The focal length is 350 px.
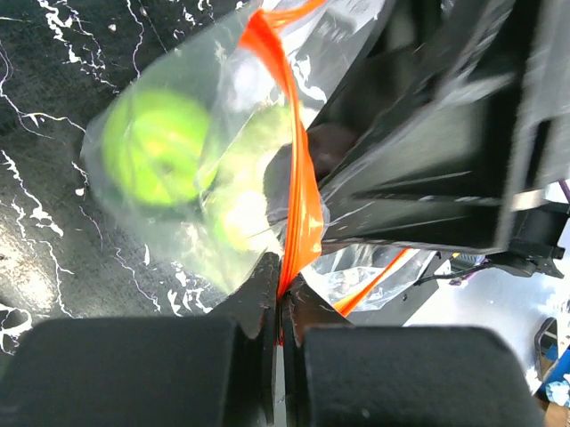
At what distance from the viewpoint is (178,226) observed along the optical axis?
11.80 inches

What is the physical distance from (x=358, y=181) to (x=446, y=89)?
0.040 metres

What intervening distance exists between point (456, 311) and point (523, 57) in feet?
1.803

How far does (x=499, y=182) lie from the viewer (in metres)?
0.107

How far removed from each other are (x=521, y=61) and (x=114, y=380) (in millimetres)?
102

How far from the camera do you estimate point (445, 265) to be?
0.512 meters

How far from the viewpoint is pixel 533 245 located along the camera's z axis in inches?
14.73

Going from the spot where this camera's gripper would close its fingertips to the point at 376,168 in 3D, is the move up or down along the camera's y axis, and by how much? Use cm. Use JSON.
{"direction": "up", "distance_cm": 3.5}

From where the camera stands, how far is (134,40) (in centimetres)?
26.6

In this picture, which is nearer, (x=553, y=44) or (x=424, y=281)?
(x=553, y=44)

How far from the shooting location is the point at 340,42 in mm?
361

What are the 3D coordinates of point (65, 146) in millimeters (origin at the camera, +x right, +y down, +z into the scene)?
(-164, -52, 255)

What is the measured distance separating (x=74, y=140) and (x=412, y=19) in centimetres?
24.2

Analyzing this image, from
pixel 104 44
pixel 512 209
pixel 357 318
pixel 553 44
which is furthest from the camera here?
pixel 357 318

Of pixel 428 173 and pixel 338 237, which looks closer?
pixel 428 173

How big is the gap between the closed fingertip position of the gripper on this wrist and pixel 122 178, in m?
0.188

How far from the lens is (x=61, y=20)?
0.242m

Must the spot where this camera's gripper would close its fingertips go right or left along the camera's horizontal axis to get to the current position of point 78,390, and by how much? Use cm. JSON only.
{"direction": "left", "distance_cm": 1.6}

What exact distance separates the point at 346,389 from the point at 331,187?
0.096 m

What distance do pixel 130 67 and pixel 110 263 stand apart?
0.158 m

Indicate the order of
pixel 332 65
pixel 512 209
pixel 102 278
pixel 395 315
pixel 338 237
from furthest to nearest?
pixel 395 315, pixel 332 65, pixel 102 278, pixel 338 237, pixel 512 209

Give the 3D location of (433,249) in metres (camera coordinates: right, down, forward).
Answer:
(0.056, 0.012, 0.131)

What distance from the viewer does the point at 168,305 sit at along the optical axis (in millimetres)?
314

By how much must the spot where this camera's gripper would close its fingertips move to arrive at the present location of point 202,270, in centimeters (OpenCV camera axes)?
(-7.6, 3.1, 17.6)

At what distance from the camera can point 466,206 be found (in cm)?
11.7

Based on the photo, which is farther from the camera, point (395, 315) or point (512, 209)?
point (395, 315)

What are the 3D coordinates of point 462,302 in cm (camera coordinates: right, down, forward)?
(28.5, 13.8, 55.7)
